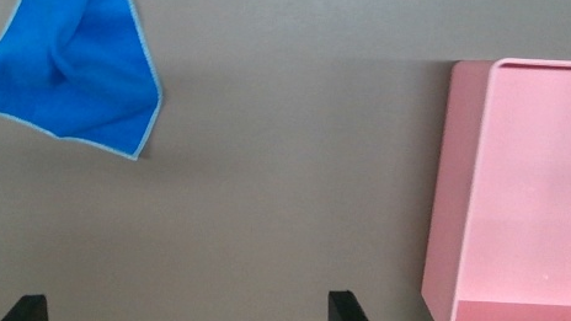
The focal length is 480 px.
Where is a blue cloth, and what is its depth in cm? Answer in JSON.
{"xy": [69, 71], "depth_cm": 52.7}
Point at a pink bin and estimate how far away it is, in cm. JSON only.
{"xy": [518, 284], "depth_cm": 59.0}
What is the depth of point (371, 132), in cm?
56.0
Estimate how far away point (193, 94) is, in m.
0.556
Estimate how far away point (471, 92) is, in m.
0.487
